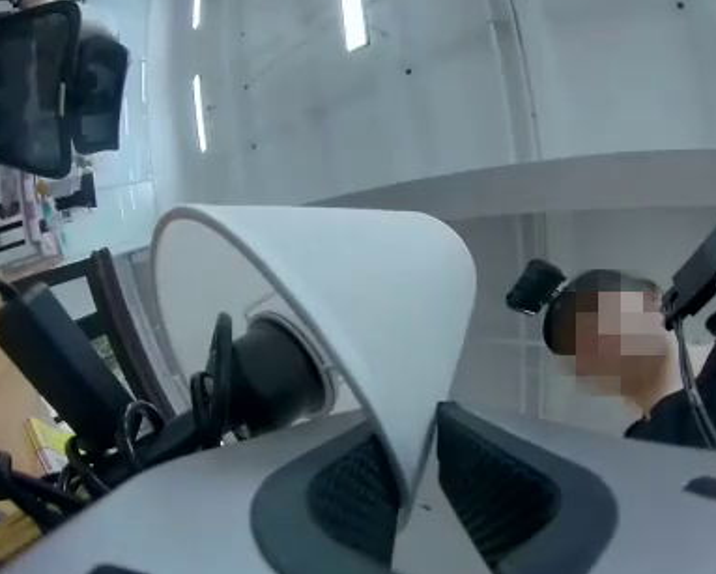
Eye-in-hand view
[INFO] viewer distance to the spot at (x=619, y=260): 1.66 m
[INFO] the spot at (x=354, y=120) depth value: 3.03 m
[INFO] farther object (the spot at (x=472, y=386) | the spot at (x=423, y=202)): the spot at (x=472, y=386)
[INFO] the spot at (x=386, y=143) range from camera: 2.86 m
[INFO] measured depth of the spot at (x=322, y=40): 2.91 m
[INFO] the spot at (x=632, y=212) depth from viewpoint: 1.52 m
